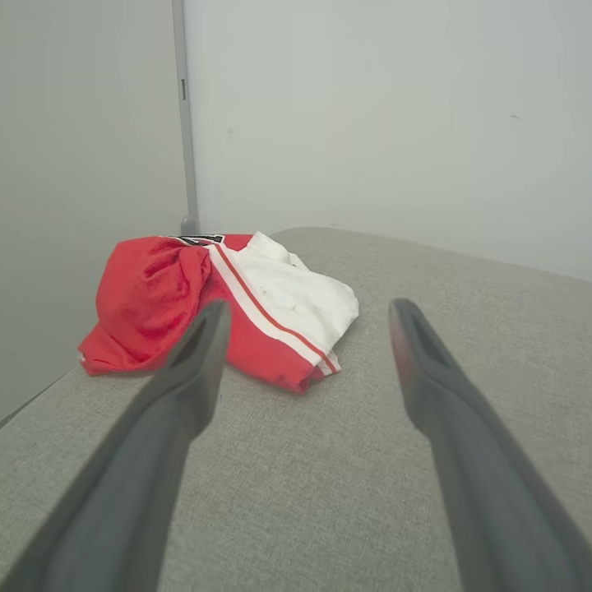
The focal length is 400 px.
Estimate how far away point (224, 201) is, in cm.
87.5
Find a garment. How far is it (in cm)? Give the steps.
Location: (170, 274)
Edges: (97, 296), (354, 319)
Apparent size = √((354 − 97)² + (319 − 296)²) = 258 px
Actual size ≈ 21.3 cm
Distance = focal length × actual size / apparent size = 400 × 21.3 / 258 = 33.0 cm
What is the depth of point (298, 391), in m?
0.276
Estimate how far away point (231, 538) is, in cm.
21.1
